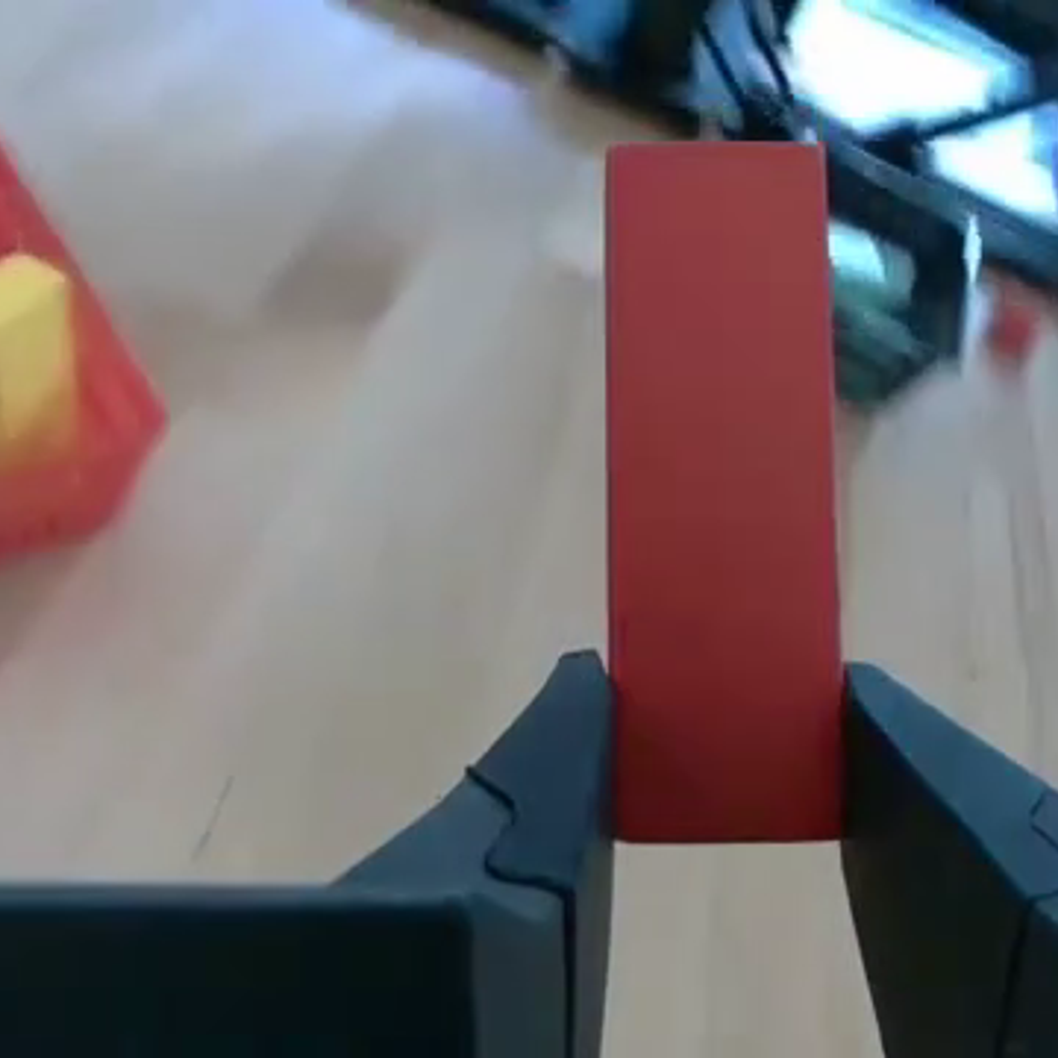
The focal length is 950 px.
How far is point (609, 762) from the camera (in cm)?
7.7
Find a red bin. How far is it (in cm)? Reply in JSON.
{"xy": [45, 486], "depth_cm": 27.6}
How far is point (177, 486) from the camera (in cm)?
34.5
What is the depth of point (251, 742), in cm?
30.4
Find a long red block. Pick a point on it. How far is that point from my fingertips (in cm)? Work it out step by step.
Where the fingertips would meet: pixel (726, 704), depth ≈ 11.0 cm
Long red block: pixel (718, 442), depth ≈ 9.8 cm
Ahead = object depth - fingertip depth = 9.8 - 11.0 = -1.2 cm
Right of the fingertips ≈ -0.2 cm
Down from the fingertips ≈ -2.9 cm
Distance = sqrt(ahead^2 + right^2 + down^2) = sqrt((-1.2)^2 + (-0.2)^2 + (-2.9)^2) = 3.1 cm
